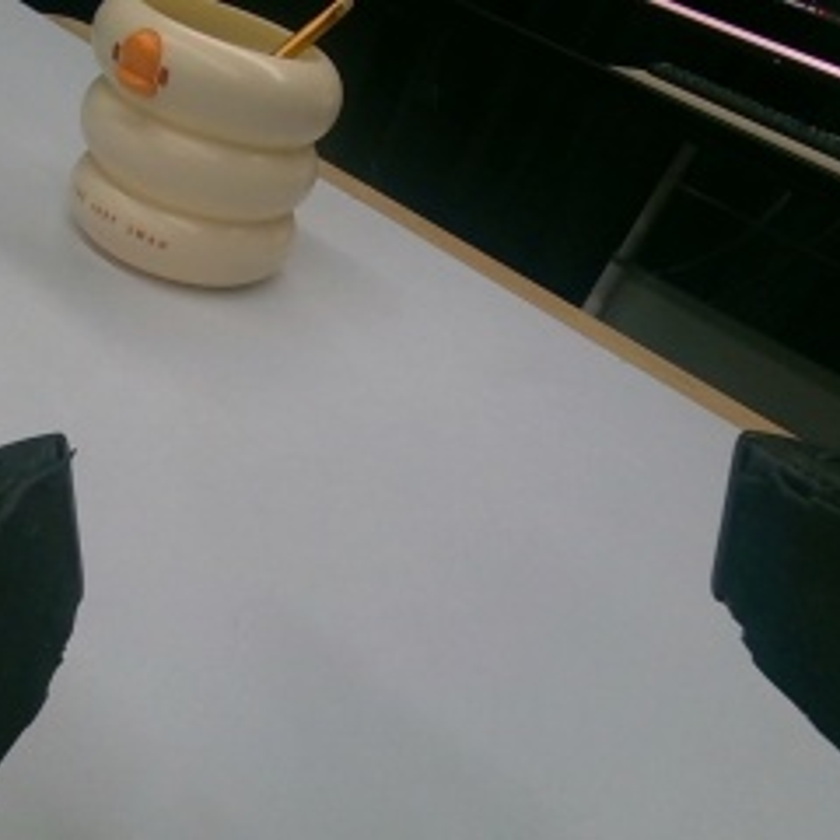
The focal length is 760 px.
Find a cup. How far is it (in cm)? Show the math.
Position in the image: (208, 113)
Endpoints: (83, 127), (316, 157)
Size in the image = sqrt((316 - 83)**2 + (157 - 127)**2) = 235 px
True size ~ 9.5 cm
Depth = focal length * true size / size in the image = 760 * 9.5 / 235 = 30.7 cm
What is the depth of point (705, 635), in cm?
26.4
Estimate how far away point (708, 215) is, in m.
1.590
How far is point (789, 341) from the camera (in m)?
1.605
